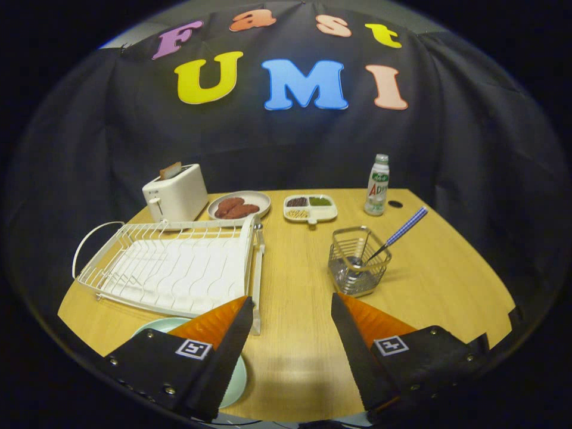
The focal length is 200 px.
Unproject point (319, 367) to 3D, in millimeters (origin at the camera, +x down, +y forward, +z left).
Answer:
(229, 174, -41)

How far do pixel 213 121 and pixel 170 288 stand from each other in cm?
70.7

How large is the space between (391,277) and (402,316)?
0.096 metres

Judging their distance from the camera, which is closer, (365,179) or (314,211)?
(314,211)

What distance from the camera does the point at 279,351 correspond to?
0.207 metres

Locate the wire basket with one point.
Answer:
(358,262)

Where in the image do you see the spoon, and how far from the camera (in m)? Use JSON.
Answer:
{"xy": [396, 235], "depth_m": 0.245}

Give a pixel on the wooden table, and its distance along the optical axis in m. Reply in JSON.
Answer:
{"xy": [292, 280], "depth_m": 0.335}

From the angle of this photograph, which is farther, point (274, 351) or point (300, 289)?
point (300, 289)

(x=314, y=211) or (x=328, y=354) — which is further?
(x=314, y=211)

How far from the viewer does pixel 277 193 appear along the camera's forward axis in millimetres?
711

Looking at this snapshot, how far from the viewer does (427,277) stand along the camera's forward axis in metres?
0.285

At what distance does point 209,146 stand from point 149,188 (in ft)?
1.243

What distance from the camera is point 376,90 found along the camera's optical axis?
1.967ft

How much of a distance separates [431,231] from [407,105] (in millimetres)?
657

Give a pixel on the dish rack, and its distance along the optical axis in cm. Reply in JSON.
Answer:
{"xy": [167, 269], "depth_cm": 35.6}

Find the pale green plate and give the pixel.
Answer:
[236, 381]

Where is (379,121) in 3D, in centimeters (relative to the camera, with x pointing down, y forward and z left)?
(-46.1, 67.1, -39.2)

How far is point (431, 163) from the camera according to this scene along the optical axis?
0.716 meters

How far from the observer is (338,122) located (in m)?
0.694

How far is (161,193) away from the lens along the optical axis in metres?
0.438

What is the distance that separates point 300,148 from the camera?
0.753m
